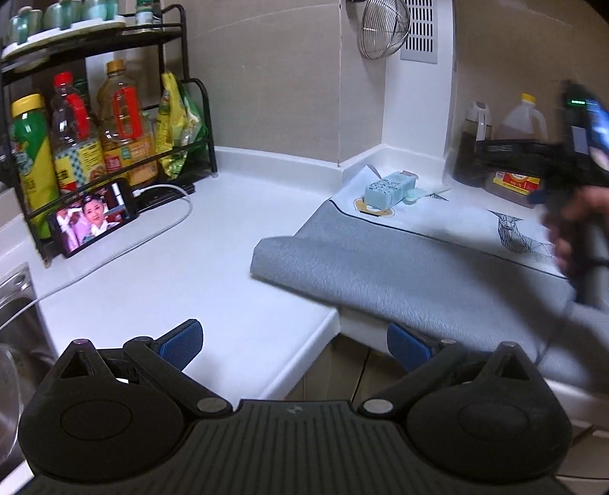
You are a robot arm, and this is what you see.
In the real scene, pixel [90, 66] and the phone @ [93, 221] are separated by 405 millimeters, point to point.
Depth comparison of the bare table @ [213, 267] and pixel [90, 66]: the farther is pixel [90, 66].
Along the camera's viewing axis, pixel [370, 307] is 249 millimeters out.
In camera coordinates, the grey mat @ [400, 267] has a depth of 323 millimeters.
